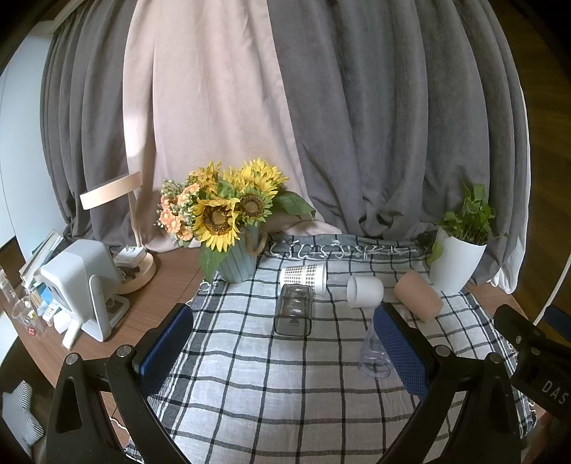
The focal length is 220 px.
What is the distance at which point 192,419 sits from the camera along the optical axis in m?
0.205

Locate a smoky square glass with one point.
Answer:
(293, 309)

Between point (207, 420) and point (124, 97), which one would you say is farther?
point (124, 97)

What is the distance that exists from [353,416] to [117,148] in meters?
0.690

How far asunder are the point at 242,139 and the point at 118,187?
28.5 cm

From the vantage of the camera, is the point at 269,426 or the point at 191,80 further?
the point at 191,80

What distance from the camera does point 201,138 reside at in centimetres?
44.0

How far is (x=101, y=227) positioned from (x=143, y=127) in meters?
0.304

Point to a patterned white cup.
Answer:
[303,277]

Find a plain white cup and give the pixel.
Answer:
(365,292)

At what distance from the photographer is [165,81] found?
326 mm

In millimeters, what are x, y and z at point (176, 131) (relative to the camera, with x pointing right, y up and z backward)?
(-238, 245, -399)

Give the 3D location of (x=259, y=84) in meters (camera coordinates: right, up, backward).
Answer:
(-0.053, 0.341, -0.382)

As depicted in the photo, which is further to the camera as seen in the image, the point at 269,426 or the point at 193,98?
the point at 193,98

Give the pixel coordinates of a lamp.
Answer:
[136,268]

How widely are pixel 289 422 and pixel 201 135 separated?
56.1 centimetres

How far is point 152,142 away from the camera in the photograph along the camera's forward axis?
1.295 feet

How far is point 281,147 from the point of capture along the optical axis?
458mm

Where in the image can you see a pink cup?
(418, 297)

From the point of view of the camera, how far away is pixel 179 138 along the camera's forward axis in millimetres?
412

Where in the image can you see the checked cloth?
(271, 384)

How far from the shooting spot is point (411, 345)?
0.228 ft

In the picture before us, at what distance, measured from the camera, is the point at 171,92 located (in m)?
0.345
